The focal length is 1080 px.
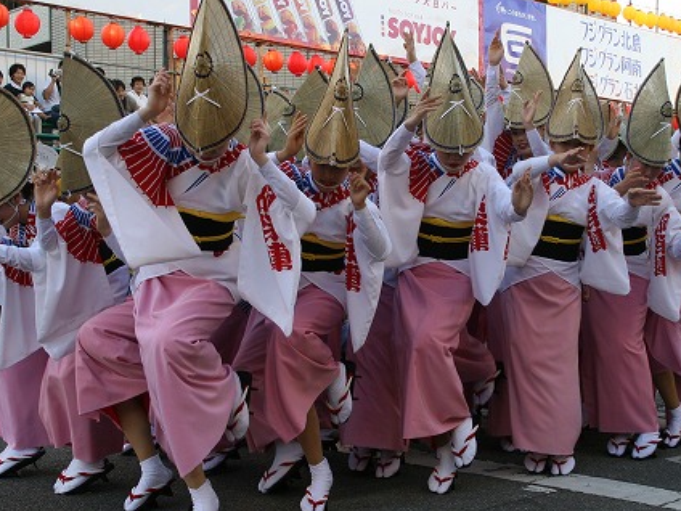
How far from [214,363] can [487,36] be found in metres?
14.8

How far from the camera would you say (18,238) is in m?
5.55

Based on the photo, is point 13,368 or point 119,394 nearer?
point 119,394

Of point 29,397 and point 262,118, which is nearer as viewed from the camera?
point 262,118

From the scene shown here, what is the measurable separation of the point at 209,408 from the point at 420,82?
110 inches

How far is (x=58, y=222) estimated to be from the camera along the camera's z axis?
5147mm

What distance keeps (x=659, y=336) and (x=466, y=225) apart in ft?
5.46

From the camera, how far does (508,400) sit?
5792mm

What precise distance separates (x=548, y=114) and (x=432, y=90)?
51.4 inches

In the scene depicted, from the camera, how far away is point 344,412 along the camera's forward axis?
200 inches

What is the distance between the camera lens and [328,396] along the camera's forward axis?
5.04m

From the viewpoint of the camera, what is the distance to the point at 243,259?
15.3 ft

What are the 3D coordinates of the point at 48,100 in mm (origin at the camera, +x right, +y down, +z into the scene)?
(-3348, -1780, 12471)

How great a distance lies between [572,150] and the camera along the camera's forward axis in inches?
206

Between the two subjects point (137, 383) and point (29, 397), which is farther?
point (29, 397)

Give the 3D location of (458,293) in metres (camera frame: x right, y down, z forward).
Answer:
(0.58, 0.18, 5.31)

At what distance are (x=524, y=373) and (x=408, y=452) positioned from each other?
0.97m

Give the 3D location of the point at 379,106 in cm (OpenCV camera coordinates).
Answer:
(21, -81, 591)

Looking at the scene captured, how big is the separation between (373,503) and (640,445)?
1790 millimetres

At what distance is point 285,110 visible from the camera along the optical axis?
6624 millimetres

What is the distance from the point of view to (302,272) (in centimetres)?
520
